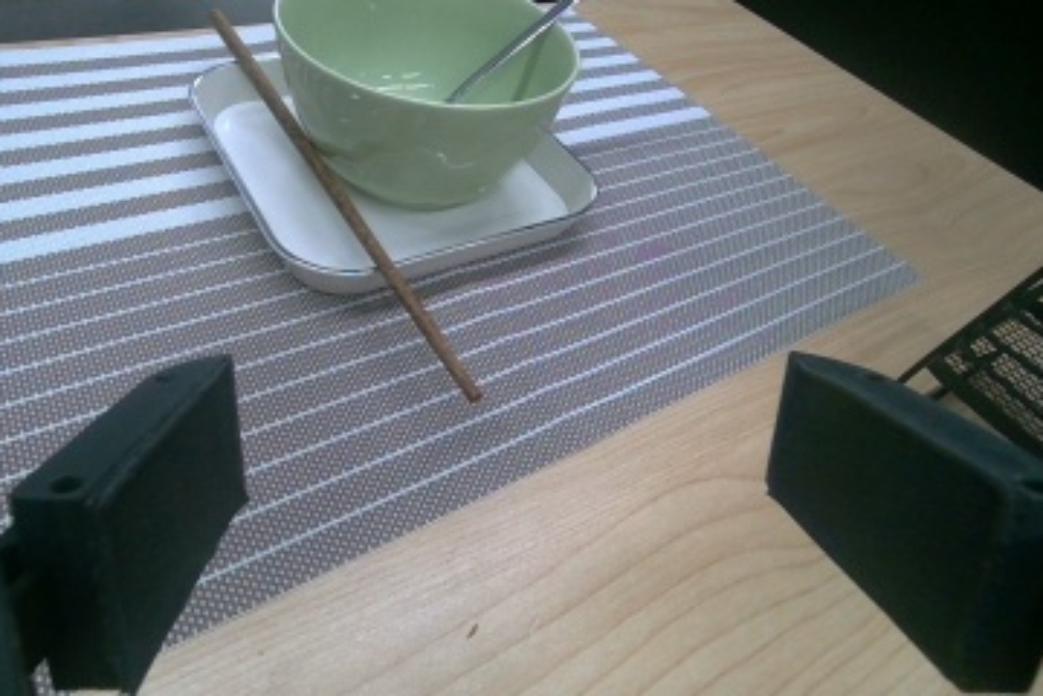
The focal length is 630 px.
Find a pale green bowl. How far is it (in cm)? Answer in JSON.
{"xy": [375, 53], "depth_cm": 29.0}
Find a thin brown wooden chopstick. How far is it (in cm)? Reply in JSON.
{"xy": [259, 79], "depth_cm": 28.3}
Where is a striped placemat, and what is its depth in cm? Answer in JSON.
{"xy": [50, 262], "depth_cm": 22.5}
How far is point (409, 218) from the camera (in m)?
0.269
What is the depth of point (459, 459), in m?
0.204
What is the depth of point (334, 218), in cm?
26.1
